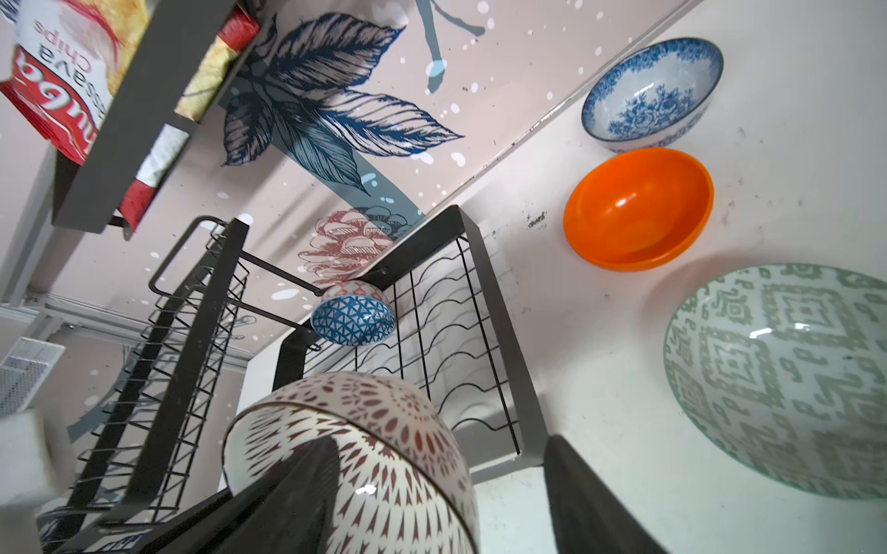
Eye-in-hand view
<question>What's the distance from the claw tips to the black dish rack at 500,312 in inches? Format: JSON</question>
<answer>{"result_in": 8.8}</answer>
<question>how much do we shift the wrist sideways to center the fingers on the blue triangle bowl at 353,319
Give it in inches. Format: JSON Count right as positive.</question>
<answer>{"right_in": -5.3}</answer>
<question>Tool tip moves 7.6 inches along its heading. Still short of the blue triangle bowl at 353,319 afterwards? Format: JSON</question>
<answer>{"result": true}</answer>
